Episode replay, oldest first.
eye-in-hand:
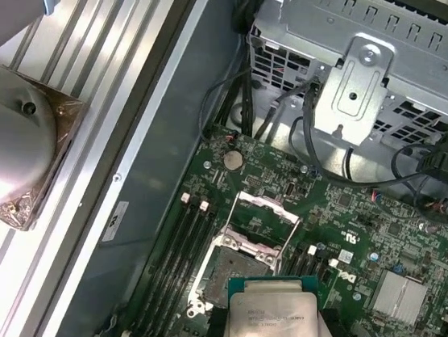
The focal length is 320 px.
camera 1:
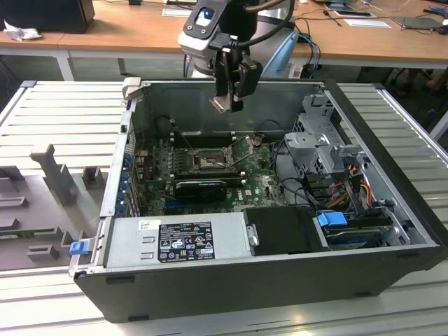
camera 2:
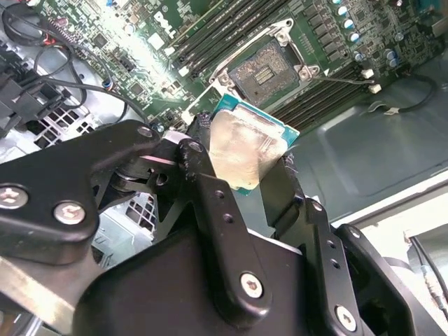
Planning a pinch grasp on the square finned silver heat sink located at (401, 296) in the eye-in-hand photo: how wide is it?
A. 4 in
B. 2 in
B
